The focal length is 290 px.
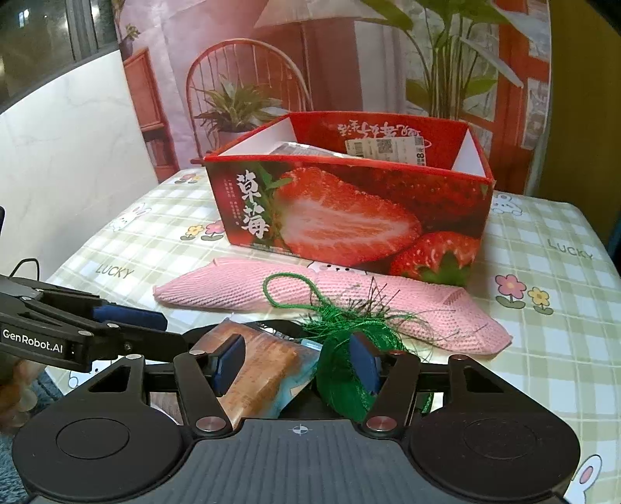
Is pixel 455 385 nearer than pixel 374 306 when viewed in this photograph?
Yes

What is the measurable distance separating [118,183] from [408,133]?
114.3 cm

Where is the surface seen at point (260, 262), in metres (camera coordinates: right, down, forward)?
(-0.041, -0.009, 0.325)

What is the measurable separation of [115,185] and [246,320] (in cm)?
111.3

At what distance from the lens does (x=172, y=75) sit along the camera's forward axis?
674 mm

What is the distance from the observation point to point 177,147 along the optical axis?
34.35 inches

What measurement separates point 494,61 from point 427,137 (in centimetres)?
25.3

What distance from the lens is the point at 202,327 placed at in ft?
0.91

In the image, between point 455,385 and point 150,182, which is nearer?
point 455,385

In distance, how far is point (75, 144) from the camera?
827 millimetres

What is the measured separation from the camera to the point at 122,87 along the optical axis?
2.794ft

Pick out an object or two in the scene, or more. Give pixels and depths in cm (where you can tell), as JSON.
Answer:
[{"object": "open strawberry box", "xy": [349, 209], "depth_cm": 27.6}, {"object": "green tassel", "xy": [344, 372]}, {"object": "bread", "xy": [260, 368]}]

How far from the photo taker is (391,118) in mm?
390

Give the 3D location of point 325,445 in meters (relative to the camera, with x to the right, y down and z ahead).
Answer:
(0.006, 0.036, 0.051)

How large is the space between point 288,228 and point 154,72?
83.1 cm

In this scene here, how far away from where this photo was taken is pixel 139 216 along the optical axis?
0.53m

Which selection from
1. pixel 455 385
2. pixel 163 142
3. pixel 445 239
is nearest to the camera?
pixel 455 385

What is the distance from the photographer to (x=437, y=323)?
23.6 cm
